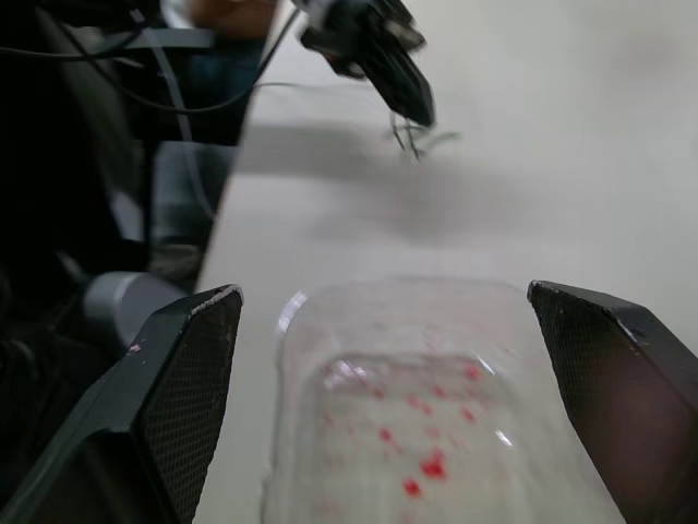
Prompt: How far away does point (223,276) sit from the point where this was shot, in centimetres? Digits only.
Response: 32.5

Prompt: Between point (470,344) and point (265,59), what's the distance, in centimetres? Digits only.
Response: 38.7

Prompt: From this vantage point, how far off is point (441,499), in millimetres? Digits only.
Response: 237

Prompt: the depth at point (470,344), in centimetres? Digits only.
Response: 29.0

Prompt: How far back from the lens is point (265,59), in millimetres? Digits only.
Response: 484

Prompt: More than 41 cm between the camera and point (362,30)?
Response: no

